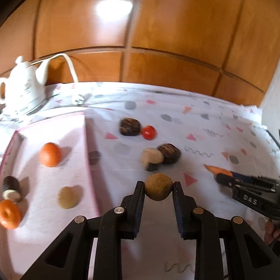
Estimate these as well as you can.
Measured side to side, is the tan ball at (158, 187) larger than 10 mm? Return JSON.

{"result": true}

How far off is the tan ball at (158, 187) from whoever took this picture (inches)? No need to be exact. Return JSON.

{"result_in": 4}

